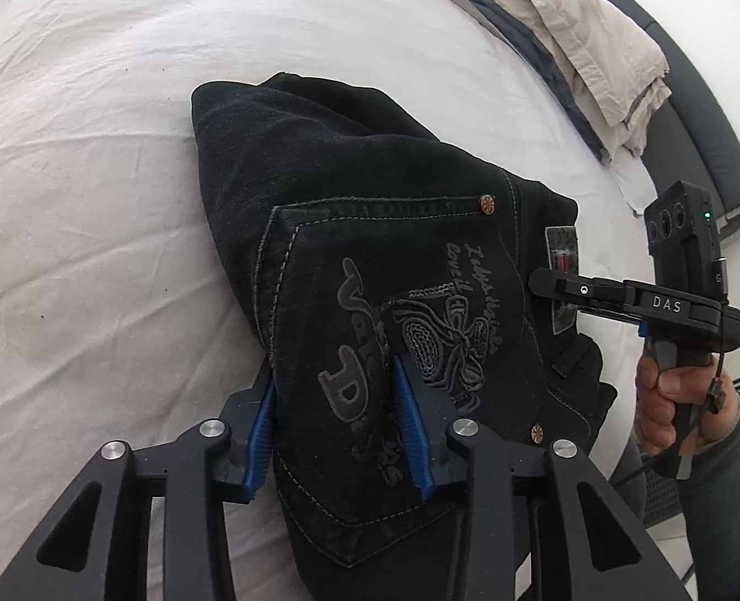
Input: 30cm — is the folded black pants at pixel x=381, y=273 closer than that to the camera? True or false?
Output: True.
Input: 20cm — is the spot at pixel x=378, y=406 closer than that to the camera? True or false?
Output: True.
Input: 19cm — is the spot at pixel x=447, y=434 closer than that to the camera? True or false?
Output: True.
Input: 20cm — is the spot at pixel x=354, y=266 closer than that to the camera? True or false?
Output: True.
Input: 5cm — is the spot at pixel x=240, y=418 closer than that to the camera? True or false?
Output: False.
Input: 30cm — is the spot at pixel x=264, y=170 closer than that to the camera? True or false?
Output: True.
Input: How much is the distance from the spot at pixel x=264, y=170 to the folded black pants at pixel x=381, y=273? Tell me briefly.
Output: Roughly 5.2cm in a straight line.
